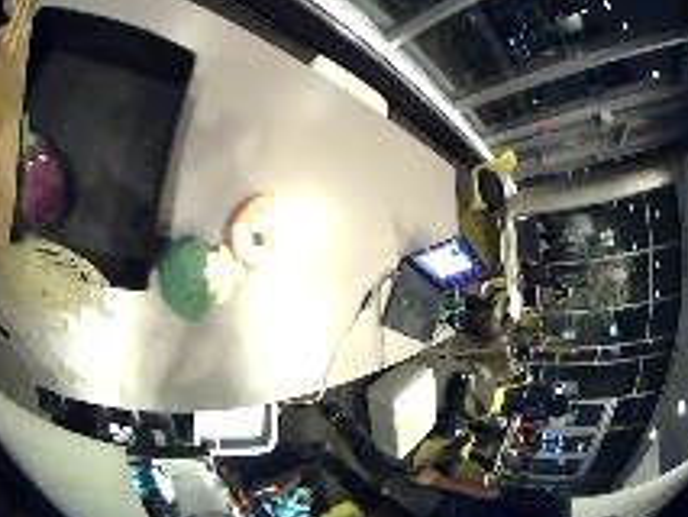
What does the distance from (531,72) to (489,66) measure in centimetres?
45.7

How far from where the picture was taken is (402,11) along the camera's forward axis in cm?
121.9

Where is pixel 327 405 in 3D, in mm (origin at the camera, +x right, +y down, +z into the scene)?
(-98, 855, 1355)

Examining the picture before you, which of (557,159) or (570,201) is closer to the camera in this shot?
(557,159)

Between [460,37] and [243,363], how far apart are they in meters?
2.786

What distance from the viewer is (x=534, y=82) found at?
159.7 cm

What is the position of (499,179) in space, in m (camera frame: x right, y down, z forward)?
(1.530, -0.695, 2.031)

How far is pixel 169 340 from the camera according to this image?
1.395 ft

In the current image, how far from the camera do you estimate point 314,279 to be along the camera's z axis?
2.133 feet

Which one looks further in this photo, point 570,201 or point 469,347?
point 570,201

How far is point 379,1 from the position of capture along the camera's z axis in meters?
1.164

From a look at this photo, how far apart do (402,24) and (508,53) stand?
1172mm

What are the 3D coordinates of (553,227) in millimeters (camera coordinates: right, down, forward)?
(4718, -361, 4381)

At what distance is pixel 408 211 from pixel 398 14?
69.14 inches

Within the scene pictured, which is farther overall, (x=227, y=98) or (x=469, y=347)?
(x=469, y=347)

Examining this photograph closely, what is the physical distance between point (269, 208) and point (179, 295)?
0.273 metres

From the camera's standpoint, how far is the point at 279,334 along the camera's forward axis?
23.09 inches

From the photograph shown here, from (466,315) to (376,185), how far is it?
1.386 m

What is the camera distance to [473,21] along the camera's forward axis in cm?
126.1

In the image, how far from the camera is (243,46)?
1.465 ft

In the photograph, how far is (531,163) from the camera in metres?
3.221

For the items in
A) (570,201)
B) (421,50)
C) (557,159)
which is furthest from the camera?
(570,201)

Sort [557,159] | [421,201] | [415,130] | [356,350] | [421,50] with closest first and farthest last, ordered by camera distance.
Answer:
1. [356,350]
2. [421,201]
3. [421,50]
4. [415,130]
5. [557,159]
